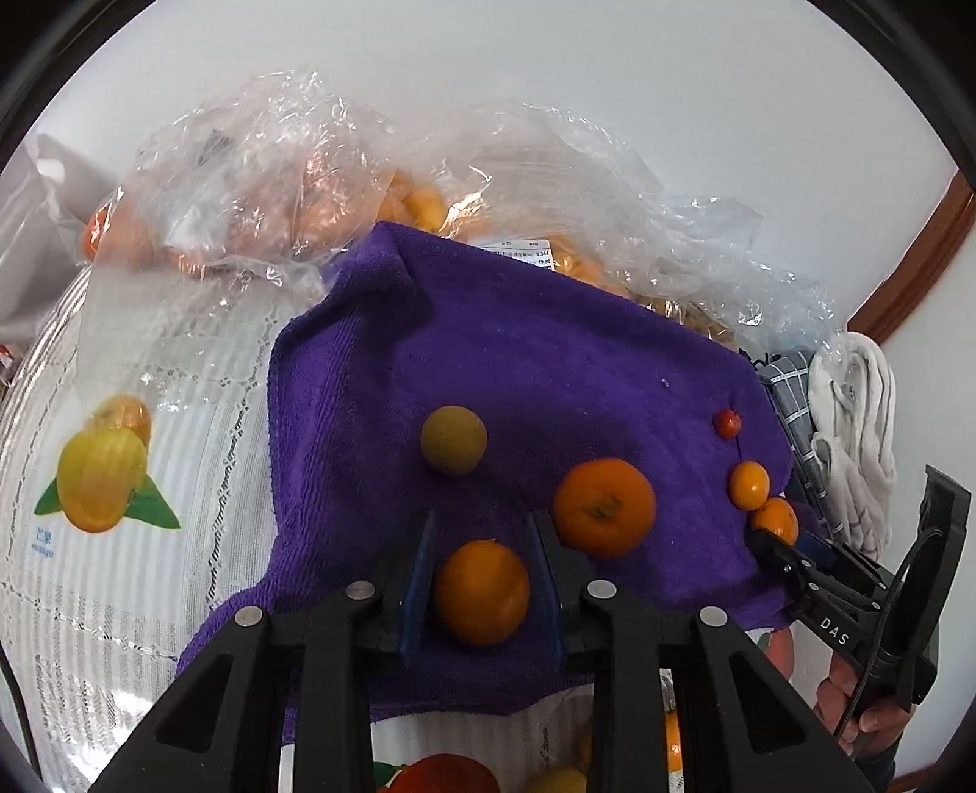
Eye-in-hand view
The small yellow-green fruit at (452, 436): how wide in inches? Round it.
~1 inch
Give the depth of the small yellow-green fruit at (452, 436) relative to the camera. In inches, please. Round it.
~5 inches
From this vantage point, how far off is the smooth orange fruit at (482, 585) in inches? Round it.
~4 inches
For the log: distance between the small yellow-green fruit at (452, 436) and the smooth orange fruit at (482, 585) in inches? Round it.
~2 inches
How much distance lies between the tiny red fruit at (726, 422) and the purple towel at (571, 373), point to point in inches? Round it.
~5 inches
